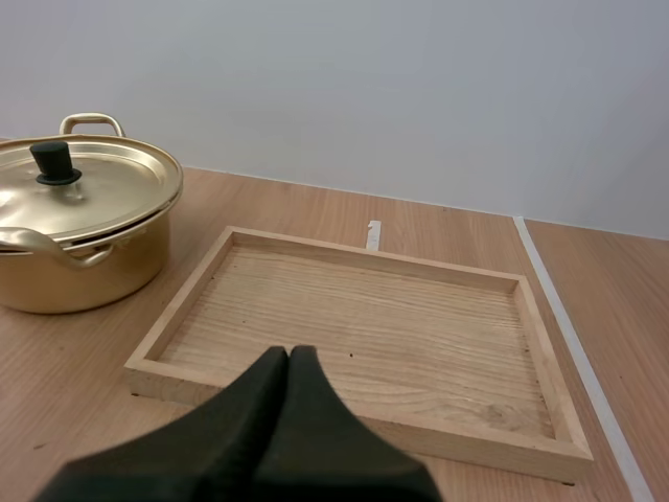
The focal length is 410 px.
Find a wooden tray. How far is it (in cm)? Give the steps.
Pixel: (435, 349)
Opposite edges: (168, 306), (564, 383)
Size in pixels = √((564 − 168)² + (383 − 306)²) = 403 px
Actual size ≈ 26.0 cm
Distance = focal length × actual size / size in pixels = 410 × 26.0 / 403 = 26.5 cm
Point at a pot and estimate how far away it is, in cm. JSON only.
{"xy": [87, 199], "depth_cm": 27.9}
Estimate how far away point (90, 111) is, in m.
0.477
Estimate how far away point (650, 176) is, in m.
0.426
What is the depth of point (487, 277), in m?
0.336
